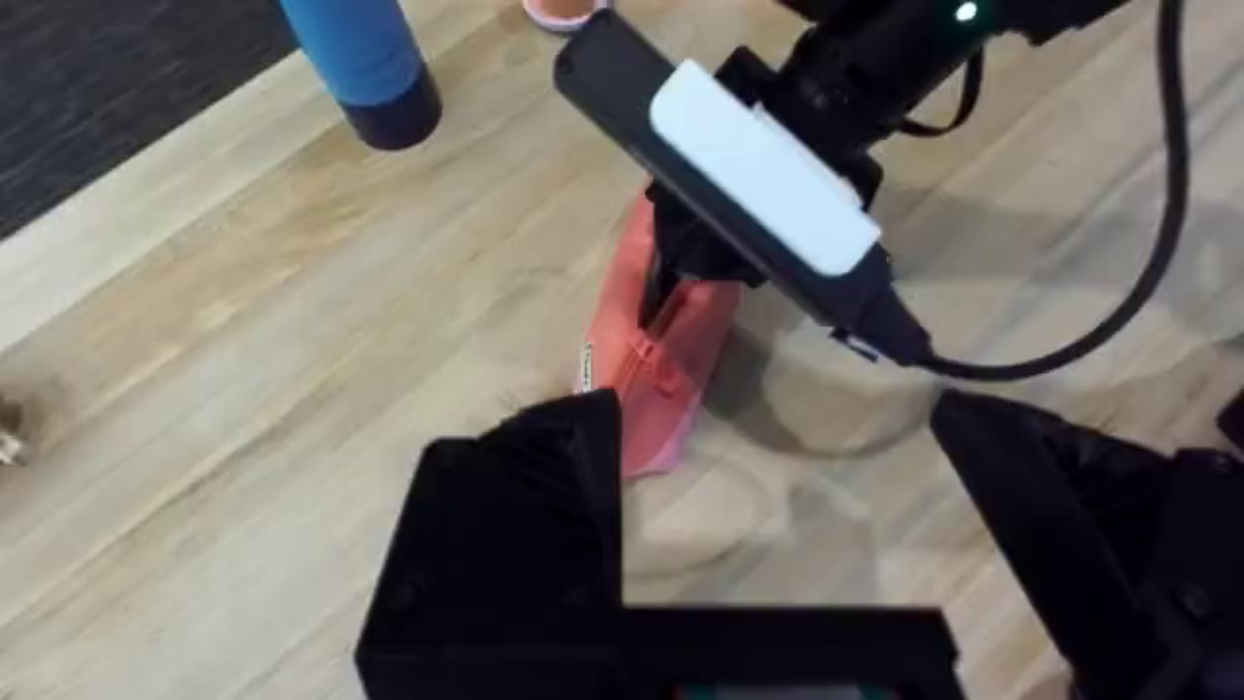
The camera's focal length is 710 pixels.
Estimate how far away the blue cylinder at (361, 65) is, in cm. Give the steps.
Real size ~ 6.9 cm
Edges: (326, 83), (413, 39)
Size in pixels = sqrt((413 - 326)**2 + (83 - 39)**2) = 97 px
Distance = focal length * real size / size in pixels = 710 * 6.9 / 97 = 50.5 cm
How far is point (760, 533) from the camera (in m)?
0.472
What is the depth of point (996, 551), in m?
0.464
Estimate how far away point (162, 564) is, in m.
0.479
